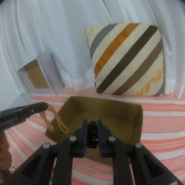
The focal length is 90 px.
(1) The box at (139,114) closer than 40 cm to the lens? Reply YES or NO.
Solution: YES.
